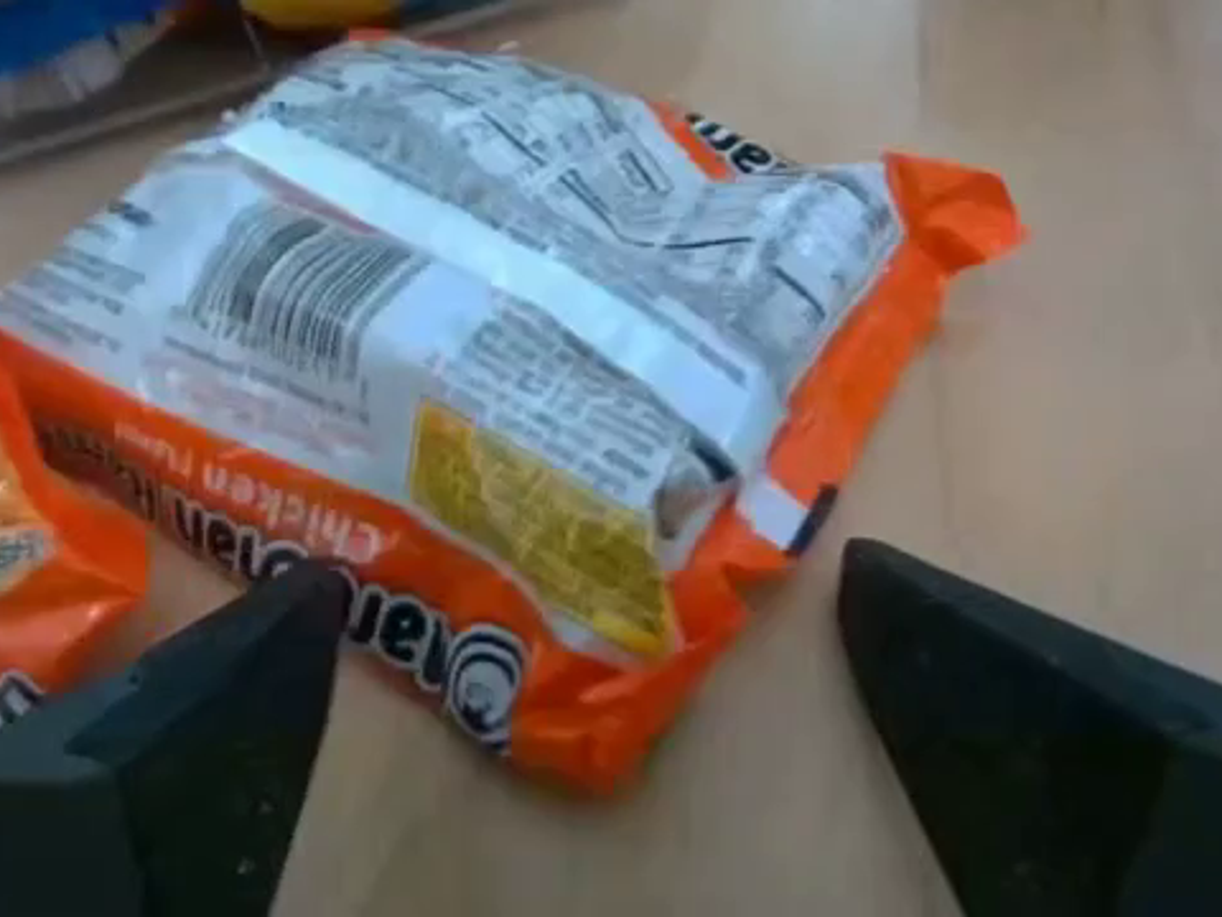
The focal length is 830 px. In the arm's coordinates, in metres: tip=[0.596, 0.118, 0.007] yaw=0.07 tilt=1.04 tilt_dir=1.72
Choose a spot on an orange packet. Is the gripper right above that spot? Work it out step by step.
Orange packet: pixel (484, 383)
Going straight down, the gripper lands at: (590, 595)
Gap right in the image: about -0.011 m
Gap up in the image: about 0.016 m
Image right, in the arm's axes = (cos(yaw), sin(yaw)) = (cos(0.07), sin(0.07)) = (0.998, 0.070)
Image up, in the arm's axes = (-sin(yaw), cos(yaw)) = (-0.070, 0.998)
Move = gap right * image right + gap up * image up = -0.011 * (0.998, 0.070) + 0.016 * (-0.070, 0.998) = (-0.012, 0.015) m
New position = tip + move = (0.596, 0.118) + (-0.012, 0.015) = (0.584, 0.133) m
Length of the move = sqrt((-0.012)^2 + 0.015^2) = 0.019 m
Lined up (within 0.02 m)? 0.019 < 0.02, so yes
